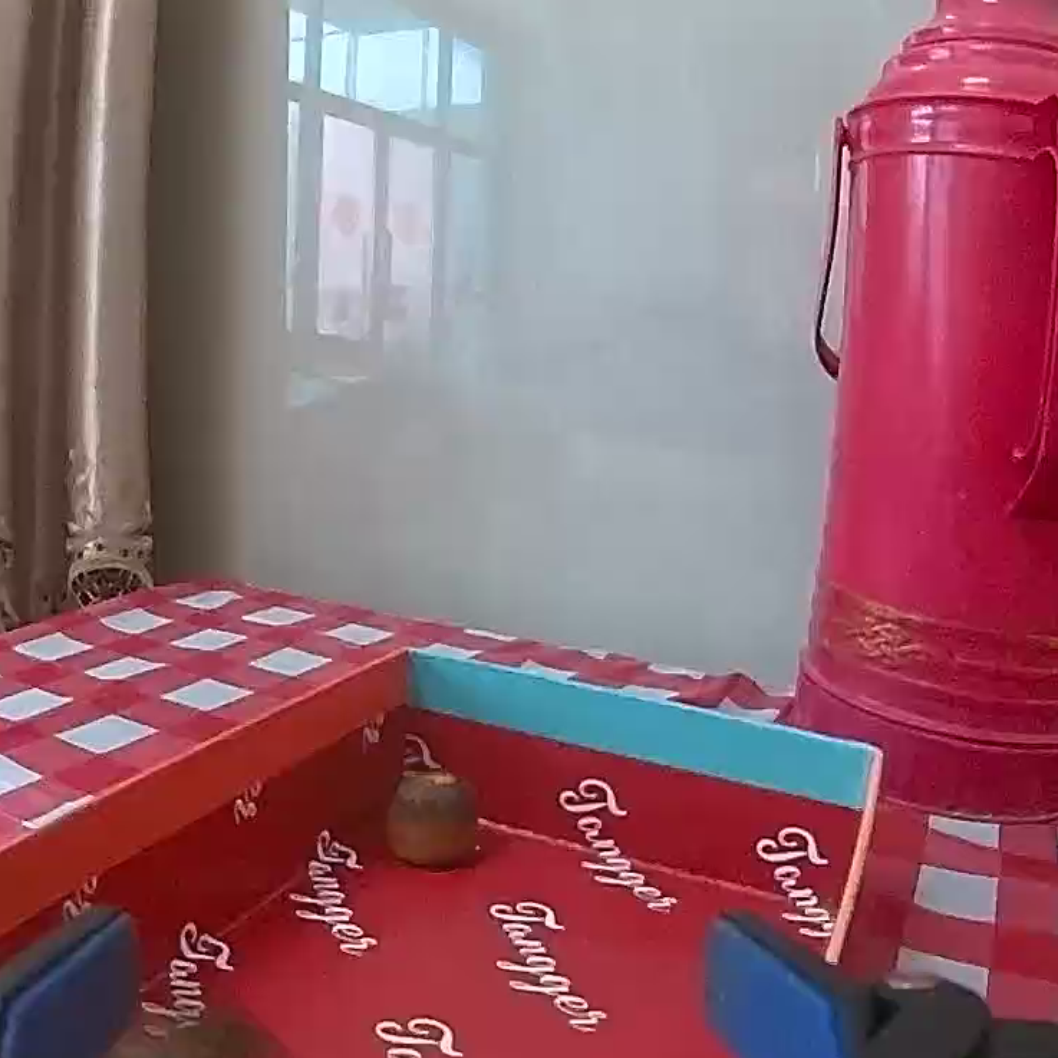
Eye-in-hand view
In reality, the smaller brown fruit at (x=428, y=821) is 0.028 metres wide.
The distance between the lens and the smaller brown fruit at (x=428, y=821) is 0.330 metres.
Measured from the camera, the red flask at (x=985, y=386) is 0.345 metres away.
